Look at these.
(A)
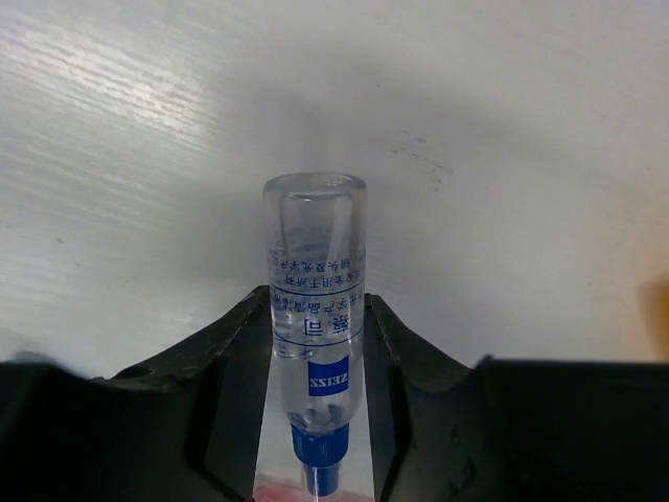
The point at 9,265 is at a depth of 14.3cm.
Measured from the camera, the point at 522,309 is 19.2cm away.
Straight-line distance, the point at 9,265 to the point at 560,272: 22.5cm.
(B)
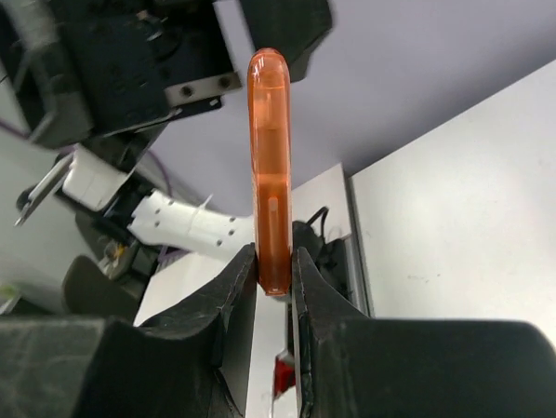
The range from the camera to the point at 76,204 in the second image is 47.2cm.
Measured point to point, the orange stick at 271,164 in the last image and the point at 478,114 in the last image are 54.4cm apart.
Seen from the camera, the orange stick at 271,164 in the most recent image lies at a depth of 12.0cm.
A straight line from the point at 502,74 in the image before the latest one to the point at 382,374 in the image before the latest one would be 13.1cm long.
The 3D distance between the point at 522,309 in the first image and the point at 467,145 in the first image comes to 8.3cm.
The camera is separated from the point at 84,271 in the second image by 175.0cm.
